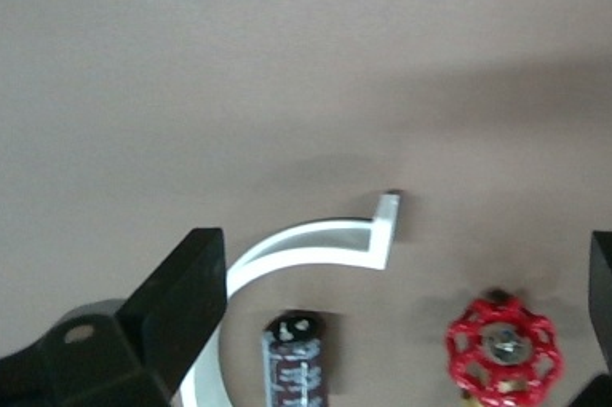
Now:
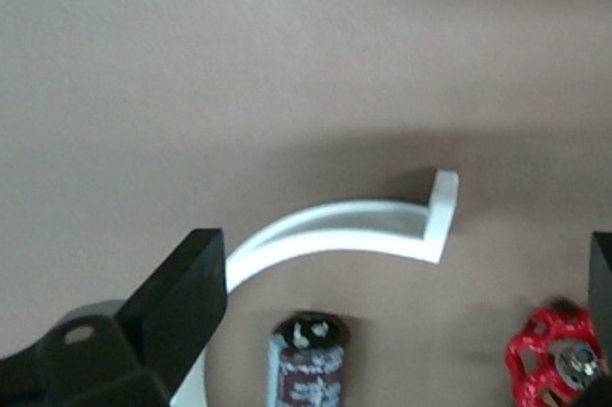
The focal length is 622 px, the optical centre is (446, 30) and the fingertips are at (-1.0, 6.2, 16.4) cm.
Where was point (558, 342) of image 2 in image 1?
[487, 325]
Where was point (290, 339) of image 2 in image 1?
[277, 334]
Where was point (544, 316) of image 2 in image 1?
[477, 305]
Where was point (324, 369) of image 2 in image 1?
[305, 357]
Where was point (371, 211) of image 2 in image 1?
[333, 229]
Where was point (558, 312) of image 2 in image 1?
[491, 300]
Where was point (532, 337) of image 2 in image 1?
[466, 323]
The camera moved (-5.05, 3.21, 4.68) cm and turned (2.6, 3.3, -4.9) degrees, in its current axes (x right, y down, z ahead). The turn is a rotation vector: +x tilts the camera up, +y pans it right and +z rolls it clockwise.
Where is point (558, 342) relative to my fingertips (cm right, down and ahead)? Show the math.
Same point in image 1: (487, 325)
Lens distortion: small
Corrected for the turn = (487, 325) rotated by (-2.6, -3.3, 4.9) degrees = (425, 361)
Shift in x = 425 - 558 = -133 px
Pixels from centre = 425 - 446 = -21 px
Depth = (focal length * move right - pixels from centre * move ahead) / shift = (622 * (-5.05) - (-21) * 4.68) / (-133) = (-3141.1 - (-98.28)) / (-133) = -3042.82 / (-133) = 22.9 cm
Right of the camera = (x - centre x) * depth / focal length = (558 - 446) * 22.9 / 622 = 4.1 cm
Down from the camera = (y - centre y) * depth / focal length = (342 - 30) * 22.9 / 622 = 11.5 cm
Offset = (right, down, depth) - fingertips = (4.1, 11.5, 22.9) - (-1.0, 6.2, 16.4) = (5.1, 5.3, 6.5) cm
Would the fingertips close on that exact spot? no
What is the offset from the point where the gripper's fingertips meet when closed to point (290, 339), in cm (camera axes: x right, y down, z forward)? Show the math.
Same point in image 1: (277, 334)
Lens distortion: small
Corrected for the turn = (277, 334) rotated by (-2.6, -3.3, 4.9) degrees = (206, 358)
Shift in x = 206 - 290 = -84 px
Pixels from centre = 206 - 446 = -240 px
Depth = (focal length * move right - pixels from centre * move ahead) / shift = (622 * (-5.05) - (-240) * 4.68) / (-84) = (-3141.1 - (-1123.2)) / (-84) = -2017.9 / (-84) = 24.0 cm
Right of the camera = (x - centre x) * depth / focal length = (290 - 446) * 24.0 / 622 = -6.0 cm
Down from the camera = (y - centre y) * depth / focal length = (339 - 30) * 24.0 / 622 = 11.9 cm
Offset = (right, down, depth) - fingertips = (-6.0, 11.9, 24.0) - (-1.0, 6.2, 16.4) = (-5.0, 5.7, 7.6) cm
Would the fingertips close on that exact spot? no
